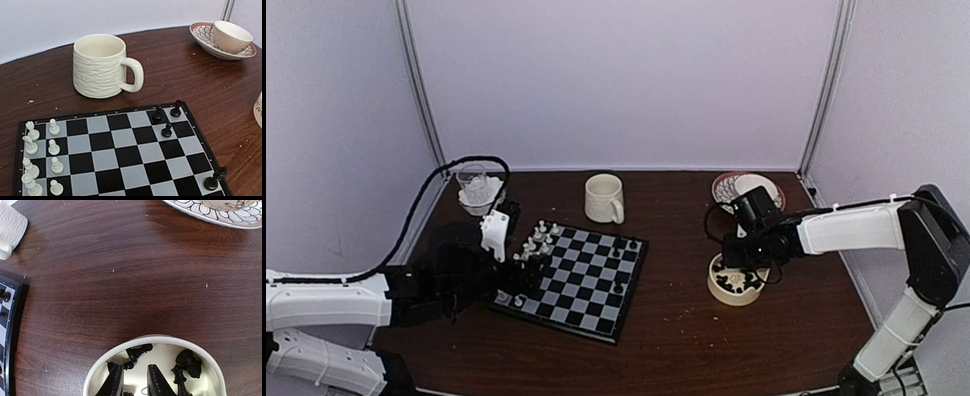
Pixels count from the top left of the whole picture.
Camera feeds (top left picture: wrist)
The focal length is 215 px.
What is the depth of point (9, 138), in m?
0.320
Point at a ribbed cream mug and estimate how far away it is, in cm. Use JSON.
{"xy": [99, 65], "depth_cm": 33.2}
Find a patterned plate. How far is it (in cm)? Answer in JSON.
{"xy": [203, 35], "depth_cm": 57.6}
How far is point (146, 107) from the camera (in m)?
0.351
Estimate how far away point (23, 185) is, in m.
0.251
